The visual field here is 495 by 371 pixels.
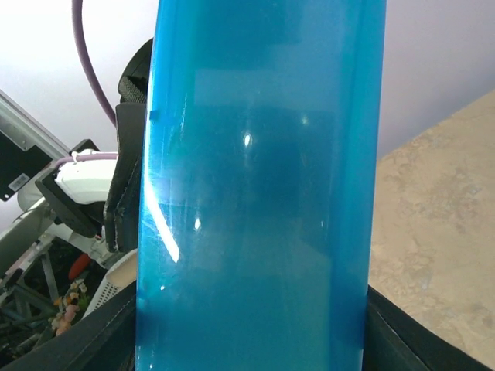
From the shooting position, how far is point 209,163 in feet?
0.25

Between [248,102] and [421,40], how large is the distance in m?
0.69

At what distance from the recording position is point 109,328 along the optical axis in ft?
0.21

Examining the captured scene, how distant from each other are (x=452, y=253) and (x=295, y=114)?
46.4 cm

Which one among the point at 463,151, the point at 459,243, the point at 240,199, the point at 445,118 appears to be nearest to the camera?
the point at 240,199

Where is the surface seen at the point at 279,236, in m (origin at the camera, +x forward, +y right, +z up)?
(0.075, 0.008, -0.013)

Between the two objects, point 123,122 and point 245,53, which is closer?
point 245,53

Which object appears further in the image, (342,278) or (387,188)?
(387,188)

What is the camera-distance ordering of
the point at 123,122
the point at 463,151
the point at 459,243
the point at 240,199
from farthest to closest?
the point at 463,151
the point at 459,243
the point at 123,122
the point at 240,199

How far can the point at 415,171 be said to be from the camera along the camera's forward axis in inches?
23.01

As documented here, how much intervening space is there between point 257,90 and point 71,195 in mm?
410

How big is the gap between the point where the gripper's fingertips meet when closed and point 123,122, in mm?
89

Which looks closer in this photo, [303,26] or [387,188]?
[303,26]

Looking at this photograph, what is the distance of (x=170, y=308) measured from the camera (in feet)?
0.25

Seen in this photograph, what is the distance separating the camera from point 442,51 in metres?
0.62

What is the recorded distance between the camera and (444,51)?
0.62m

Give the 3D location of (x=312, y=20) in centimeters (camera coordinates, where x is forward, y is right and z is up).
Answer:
(7.6, 1.6, 4.1)

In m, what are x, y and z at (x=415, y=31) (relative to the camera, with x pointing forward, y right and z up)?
(0.598, 0.336, 0.304)

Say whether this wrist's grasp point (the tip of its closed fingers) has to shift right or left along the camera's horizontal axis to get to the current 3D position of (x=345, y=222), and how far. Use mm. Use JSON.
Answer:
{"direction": "right", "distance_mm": 24}

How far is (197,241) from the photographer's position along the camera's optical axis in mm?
75

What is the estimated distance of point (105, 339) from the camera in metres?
0.06

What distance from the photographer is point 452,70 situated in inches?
24.95

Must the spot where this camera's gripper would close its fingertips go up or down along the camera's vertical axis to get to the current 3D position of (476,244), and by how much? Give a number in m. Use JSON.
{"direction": "down", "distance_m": 0.051}

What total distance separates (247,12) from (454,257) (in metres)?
0.48

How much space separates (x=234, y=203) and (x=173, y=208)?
0.050 ft

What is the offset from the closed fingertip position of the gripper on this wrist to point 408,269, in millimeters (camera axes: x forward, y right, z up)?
(357, 242, -96)
